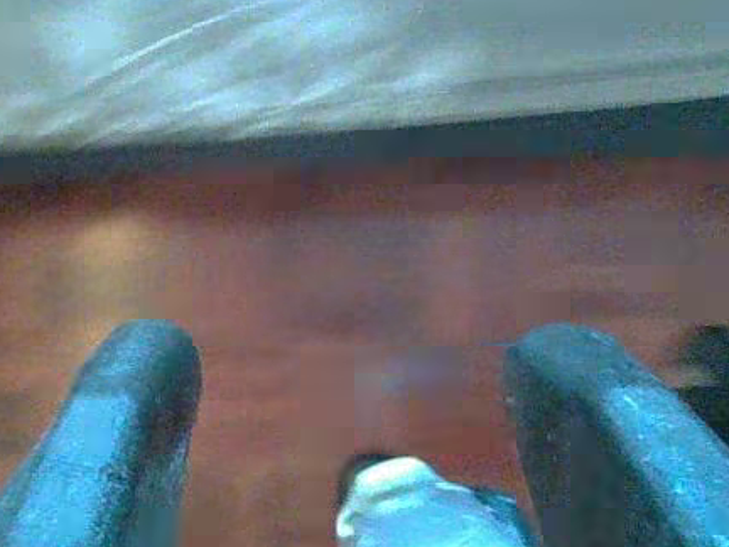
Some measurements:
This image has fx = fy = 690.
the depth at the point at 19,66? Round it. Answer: Looks like 13 inches.
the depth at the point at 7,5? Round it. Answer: Looks like 12 inches.
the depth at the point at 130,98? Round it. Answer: Looks like 14 inches.
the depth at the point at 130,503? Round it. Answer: Looks like 2 inches.
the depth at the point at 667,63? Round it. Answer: Looks like 14 inches.
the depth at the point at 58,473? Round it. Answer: Looks like 2 inches.
